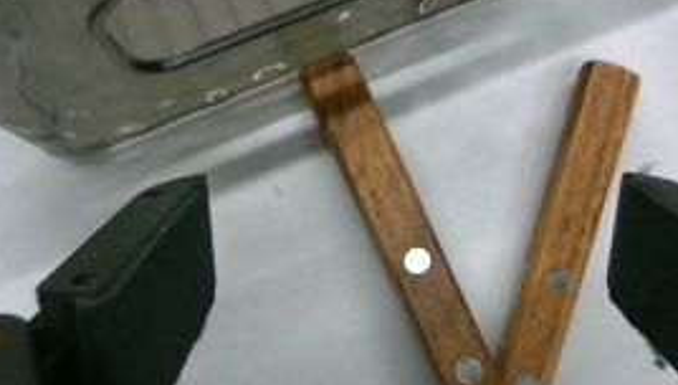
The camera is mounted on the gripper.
[request] If you measured from the camera, would point (x=125, y=49) or point (x=595, y=244) be closer?
[reply] point (x=125, y=49)
[request] If you measured from the camera, would point (x=8, y=49) or point (x=360, y=229) be closer?
[reply] point (x=8, y=49)
[request] If you measured from the camera, would point (x=416, y=300) or point (x=261, y=196) be closer?
[reply] point (x=416, y=300)
[request] How far off is point (x=499, y=188) from whoever took this picture, in cm? Just the number.
[reply] 15.1
[request] So how far is point (x=416, y=300) from point (x=360, y=229), in cm? Just the number.
[reply] 2.7
